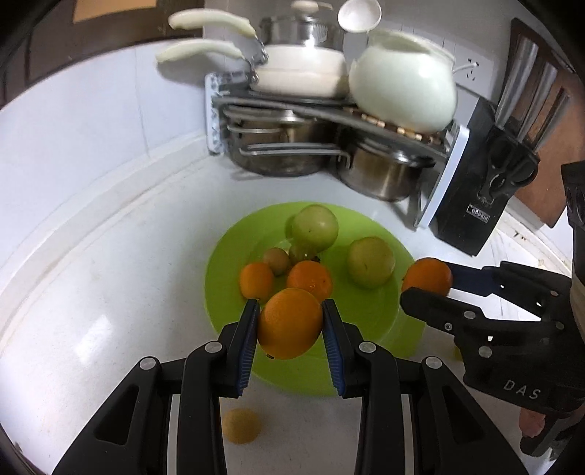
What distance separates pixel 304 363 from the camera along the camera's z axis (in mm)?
156

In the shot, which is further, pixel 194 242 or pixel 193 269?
pixel 194 242

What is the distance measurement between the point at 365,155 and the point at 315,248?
0.590 ft

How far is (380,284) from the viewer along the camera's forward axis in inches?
7.84

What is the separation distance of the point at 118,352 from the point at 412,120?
1.321ft

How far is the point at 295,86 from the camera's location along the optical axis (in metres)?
0.263

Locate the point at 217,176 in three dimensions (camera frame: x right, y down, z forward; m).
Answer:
(-0.123, -0.120, 0.356)

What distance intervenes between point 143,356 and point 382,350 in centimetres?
19.1

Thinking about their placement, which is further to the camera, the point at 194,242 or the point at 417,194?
the point at 417,194

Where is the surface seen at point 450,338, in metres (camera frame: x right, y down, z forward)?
(0.174, 0.098, 0.183)

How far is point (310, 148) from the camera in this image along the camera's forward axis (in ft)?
1.006

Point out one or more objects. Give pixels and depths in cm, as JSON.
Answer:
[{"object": "small yellowish fruit", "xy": [242, 426], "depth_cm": 11.0}, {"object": "black knife block", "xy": [475, 205], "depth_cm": 23.5}, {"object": "white counter", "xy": [109, 292], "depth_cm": 18.7}, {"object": "green plate", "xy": [369, 321], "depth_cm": 19.2}, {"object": "cream pot", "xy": [402, 90], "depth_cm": 18.5}, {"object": "metal rack", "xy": [294, 107], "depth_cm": 26.4}]

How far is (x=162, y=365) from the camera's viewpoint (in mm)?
68

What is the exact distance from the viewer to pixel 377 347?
0.076 metres

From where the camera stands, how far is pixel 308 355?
16.3 centimetres

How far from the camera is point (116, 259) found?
0.217 meters

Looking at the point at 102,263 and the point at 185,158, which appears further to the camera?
the point at 185,158

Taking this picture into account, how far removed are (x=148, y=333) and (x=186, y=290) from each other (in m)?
0.060
